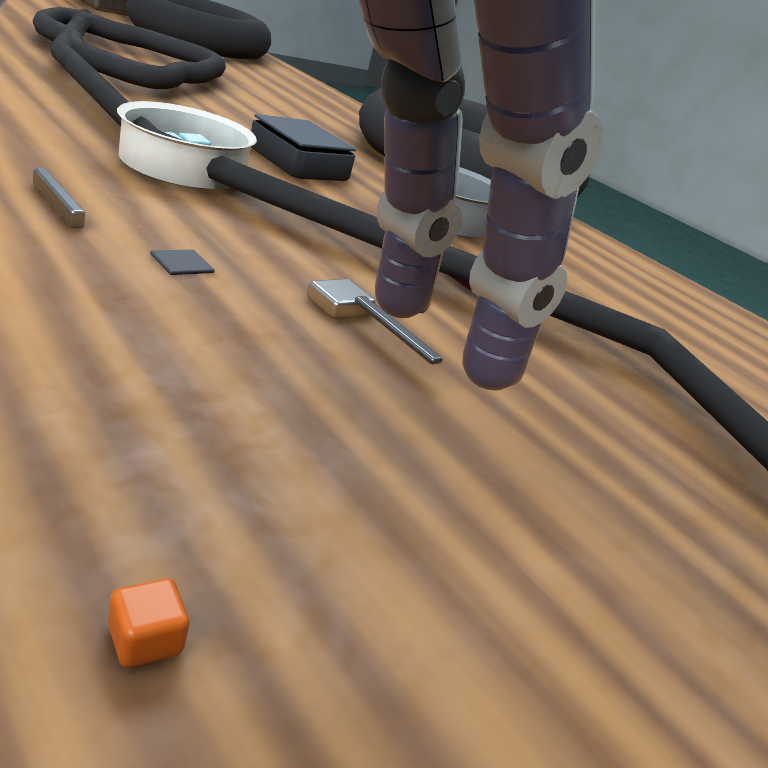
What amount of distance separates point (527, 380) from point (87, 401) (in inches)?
13.24

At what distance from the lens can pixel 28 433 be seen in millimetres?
384

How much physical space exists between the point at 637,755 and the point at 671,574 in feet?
0.450

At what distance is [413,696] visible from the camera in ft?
1.018

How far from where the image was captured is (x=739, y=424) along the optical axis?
555 mm

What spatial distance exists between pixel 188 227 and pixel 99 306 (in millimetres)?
187

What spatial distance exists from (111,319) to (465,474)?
0.860 ft

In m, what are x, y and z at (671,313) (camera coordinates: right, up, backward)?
(0.331, 0.081, -0.843)

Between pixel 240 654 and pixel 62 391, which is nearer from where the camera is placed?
pixel 240 654

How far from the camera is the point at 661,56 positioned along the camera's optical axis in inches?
216.10

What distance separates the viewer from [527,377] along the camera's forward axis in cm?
60.0

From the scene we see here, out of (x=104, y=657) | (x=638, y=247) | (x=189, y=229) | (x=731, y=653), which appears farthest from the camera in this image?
(x=638, y=247)

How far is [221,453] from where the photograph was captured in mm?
412

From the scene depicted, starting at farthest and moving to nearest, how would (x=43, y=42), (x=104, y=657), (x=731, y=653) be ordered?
(x=43, y=42) > (x=731, y=653) > (x=104, y=657)

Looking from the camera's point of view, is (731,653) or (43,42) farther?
(43,42)

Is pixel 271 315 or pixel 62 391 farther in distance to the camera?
pixel 271 315

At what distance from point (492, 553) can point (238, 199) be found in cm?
51.8

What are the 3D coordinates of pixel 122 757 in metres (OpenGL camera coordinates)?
(-0.092, -0.131, -0.257)

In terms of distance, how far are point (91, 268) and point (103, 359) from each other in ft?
0.427

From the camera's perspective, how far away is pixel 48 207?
24.80 inches

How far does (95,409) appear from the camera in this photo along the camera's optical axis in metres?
0.416

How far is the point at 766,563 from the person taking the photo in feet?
1.526

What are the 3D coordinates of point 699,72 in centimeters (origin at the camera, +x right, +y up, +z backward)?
(228.1, 225.2, -529.6)
